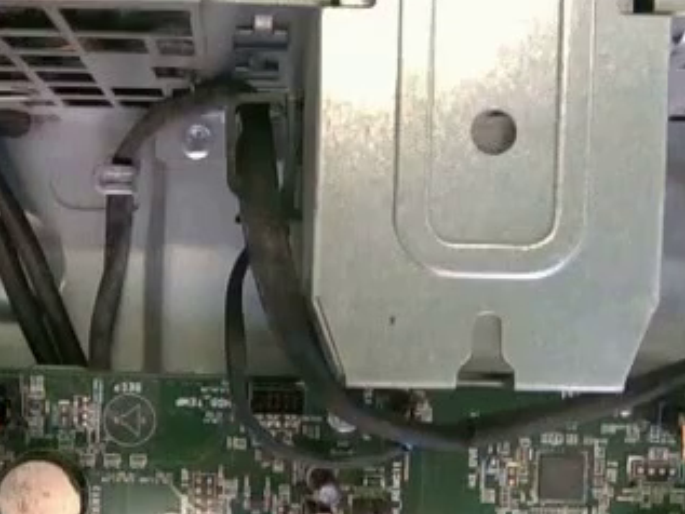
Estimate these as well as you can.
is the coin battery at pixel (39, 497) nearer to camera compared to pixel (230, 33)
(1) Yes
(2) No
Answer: 2
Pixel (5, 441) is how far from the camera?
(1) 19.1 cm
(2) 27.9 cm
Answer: 1
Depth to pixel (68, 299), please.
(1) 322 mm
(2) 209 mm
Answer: 2
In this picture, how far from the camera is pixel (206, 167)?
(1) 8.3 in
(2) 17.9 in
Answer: 1
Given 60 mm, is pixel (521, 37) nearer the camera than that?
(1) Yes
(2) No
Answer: 2
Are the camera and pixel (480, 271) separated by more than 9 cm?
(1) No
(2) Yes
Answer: 2
